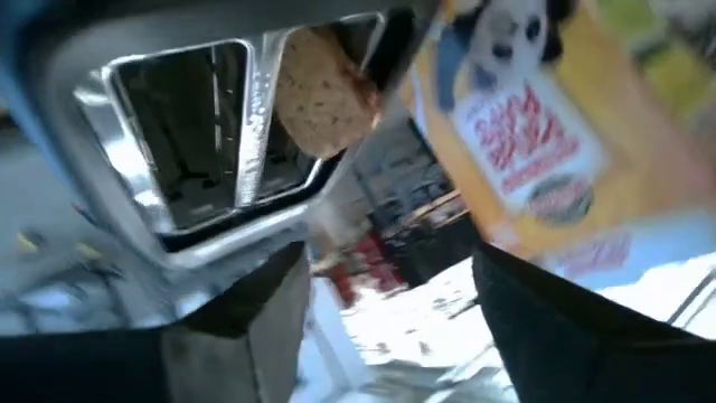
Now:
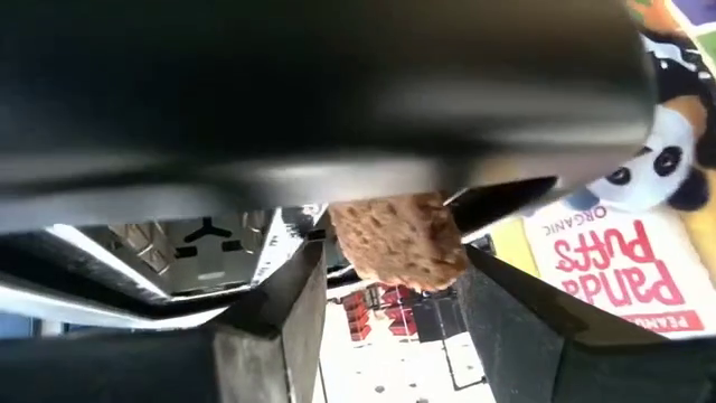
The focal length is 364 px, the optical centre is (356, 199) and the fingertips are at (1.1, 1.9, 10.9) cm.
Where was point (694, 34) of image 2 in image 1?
out of view
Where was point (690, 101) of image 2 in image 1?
out of view
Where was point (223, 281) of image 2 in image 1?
[212, 212]
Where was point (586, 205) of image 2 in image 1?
[489, 84]
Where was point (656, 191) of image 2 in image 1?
[531, 55]
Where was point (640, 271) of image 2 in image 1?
[537, 124]
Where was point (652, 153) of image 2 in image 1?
[522, 26]
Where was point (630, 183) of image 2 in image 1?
[512, 55]
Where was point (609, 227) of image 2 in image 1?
[508, 95]
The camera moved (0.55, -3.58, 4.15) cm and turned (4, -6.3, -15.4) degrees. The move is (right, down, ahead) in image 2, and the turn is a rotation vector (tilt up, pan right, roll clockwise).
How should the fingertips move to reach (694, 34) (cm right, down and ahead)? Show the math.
In image 1: out of view, so can't triangulate
Depth ≈ 16.2 cm
Right of the camera = (x - centre x) × depth / focal length = (694 - 356) × 16.2 / 364 = 15.0 cm
Down from the camera = (y - centre y) × depth / focal length = (34 - 199) × 16.2 / 364 = -7.3 cm
From the fingertips = (right, down, depth) - fingertips = (15.0, -7.3, 16.2) - (1.1, 1.9, 10.9) = (13.9, -9.2, 5.3) cm
If I closed now, would that point be between the fingertips? no
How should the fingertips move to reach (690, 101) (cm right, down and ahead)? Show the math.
In image 1: out of view, so can't triangulate
Depth ≈ 16.3 cm
Right of the camera = (x - centre x) × depth / focal length = (690 - 356) × 16.3 / 364 = 15.0 cm
Down from the camera = (y - centre y) × depth / focal length = (101 - 199) × 16.3 / 364 = -4.4 cm
From the fingertips = (right, down, depth) - fingertips = (15.0, -4.4, 16.3) - (1.1, 1.9, 10.9) = (13.9, -6.3, 5.4) cm
If I closed now, would that point be between the fingertips? no
